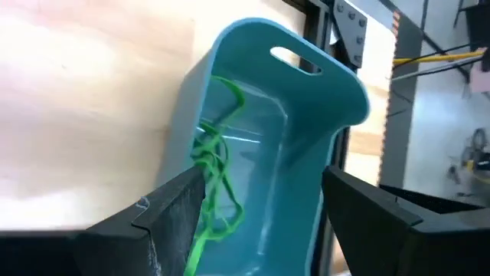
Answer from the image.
Query: With depth held fixed, what translation aligns the gripper with the teal basket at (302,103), in inches?
Result: right by 1.8, then up by 0.1
Query: how far ahead along the gripper direction is the teal basket
(in inches) Just the number.
Result: 5.3
